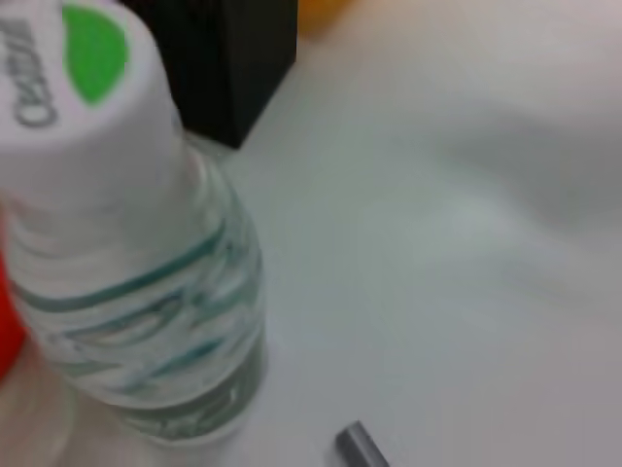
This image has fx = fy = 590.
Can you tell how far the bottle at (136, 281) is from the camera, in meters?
about 0.118 meters
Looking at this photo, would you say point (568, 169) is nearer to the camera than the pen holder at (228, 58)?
nope
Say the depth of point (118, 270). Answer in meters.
about 0.115 meters
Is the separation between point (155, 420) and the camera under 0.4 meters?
yep
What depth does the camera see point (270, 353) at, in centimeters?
about 24.8 centimeters
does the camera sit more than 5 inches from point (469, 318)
yep
